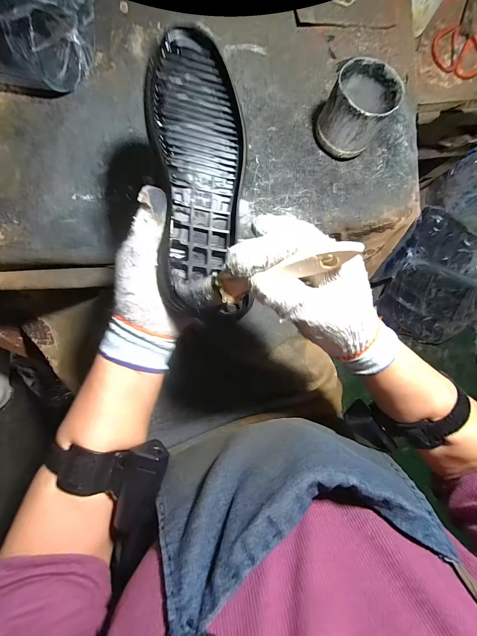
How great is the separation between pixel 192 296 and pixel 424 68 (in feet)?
2.32

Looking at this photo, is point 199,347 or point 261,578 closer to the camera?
point 261,578

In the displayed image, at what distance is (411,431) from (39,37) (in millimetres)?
653

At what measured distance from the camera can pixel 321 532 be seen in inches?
7.57

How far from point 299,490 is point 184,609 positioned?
93mm

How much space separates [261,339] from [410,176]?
1.239 feet

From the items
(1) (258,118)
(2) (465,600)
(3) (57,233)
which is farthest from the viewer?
(1) (258,118)

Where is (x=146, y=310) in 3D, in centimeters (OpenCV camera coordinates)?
(-8.5, -0.7, 25.2)

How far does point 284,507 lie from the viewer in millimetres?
178

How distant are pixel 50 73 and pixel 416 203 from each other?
59.4 centimetres

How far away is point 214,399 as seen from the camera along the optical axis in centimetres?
43.8

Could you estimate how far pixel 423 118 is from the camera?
56.1cm

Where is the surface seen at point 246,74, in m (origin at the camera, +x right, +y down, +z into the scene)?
(0.014, -0.406, 0.454)

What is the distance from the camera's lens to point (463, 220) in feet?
3.26

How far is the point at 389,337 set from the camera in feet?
0.83

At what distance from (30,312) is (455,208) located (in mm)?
1304

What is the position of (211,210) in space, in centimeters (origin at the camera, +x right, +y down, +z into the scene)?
(-2.8, -10.9, 27.4)

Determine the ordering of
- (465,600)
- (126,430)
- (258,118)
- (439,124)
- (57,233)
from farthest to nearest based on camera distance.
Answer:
1. (439,124)
2. (258,118)
3. (57,233)
4. (126,430)
5. (465,600)

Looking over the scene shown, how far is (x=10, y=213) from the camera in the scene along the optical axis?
0.39 m

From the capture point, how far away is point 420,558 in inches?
6.67

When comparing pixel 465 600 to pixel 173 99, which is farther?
pixel 173 99

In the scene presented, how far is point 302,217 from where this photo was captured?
0.43 m

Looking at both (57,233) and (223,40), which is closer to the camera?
(57,233)
